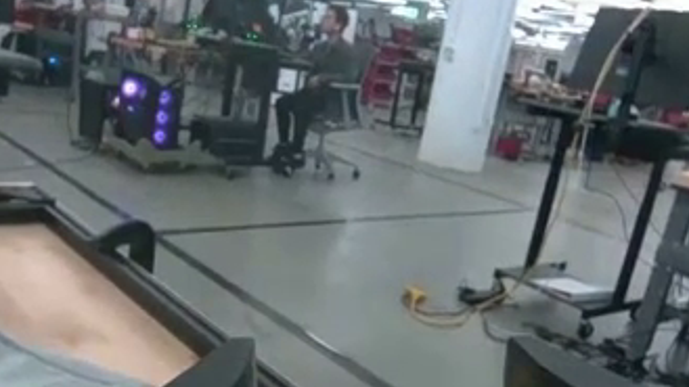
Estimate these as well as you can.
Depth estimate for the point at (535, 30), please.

The depth is 534.2 cm.

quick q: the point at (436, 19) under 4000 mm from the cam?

No.

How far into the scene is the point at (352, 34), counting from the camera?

Around 526.3 cm.

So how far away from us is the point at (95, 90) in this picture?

The point at (95, 90) sits about 474.5 cm away.

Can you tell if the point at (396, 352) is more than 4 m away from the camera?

No.

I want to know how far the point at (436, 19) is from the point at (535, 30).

Roughly 76.5 cm in a straight line.

